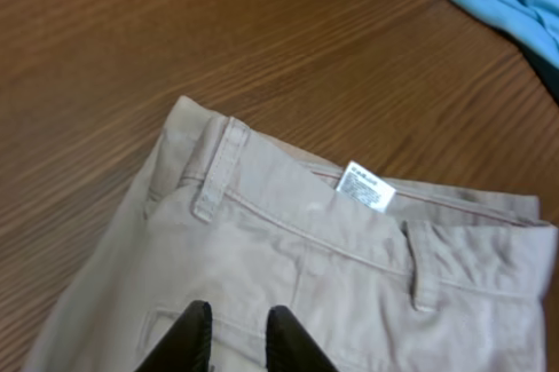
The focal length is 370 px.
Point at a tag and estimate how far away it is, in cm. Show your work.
Location: (361, 183)
Edge pixels: (342, 175), (391, 199)
Size in pixels = √((391 − 342)² + (199 − 175)²) = 55 px
Actual size ≈ 3.6 cm
Depth = focal length × actual size / size in pixels = 370 × 3.6 / 55 = 24.2 cm
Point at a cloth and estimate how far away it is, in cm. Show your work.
Location: (409, 284)
Edge pixels: (99, 246), (556, 246)
Size in pixels = 556 − 99 = 457 px
Actual size ≈ 25.6 cm
Depth = focal length × actual size / size in pixels = 370 × 25.6 / 457 = 20.7 cm
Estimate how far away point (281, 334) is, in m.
0.074
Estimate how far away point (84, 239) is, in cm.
21.0
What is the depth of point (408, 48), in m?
0.323
